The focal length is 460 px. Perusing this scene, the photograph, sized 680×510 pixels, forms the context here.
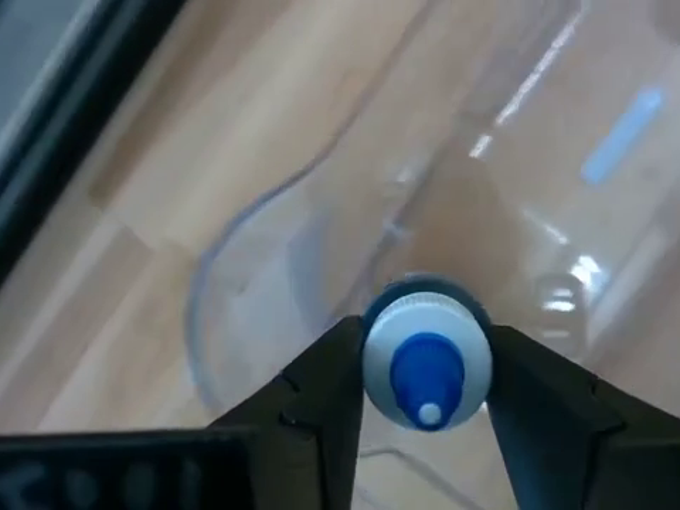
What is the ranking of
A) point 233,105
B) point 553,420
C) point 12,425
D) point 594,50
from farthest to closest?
point 12,425 > point 233,105 > point 594,50 > point 553,420

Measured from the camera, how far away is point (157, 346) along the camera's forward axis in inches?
8.65

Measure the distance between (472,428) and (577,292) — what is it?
0.071 m

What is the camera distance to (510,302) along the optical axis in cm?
18.2

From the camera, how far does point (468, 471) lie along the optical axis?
18.6 cm

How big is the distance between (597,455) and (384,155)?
15.3 centimetres

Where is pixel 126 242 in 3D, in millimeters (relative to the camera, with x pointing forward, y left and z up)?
(223, 98, 6)

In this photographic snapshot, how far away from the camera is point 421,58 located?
0.190 meters

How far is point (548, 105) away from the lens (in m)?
0.178

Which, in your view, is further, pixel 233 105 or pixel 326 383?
pixel 233 105

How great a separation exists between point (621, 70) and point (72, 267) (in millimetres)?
257

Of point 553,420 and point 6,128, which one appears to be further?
point 6,128

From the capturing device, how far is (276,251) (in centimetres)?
20.5

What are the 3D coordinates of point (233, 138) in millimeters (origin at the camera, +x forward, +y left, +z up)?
(210, 47, 52)

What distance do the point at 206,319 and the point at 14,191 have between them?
0.104 metres

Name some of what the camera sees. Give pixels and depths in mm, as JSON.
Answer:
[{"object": "small food coloring bottle", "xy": [424, 360], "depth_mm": 82}]

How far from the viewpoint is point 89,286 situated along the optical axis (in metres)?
0.228

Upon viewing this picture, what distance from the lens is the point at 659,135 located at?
16.7cm
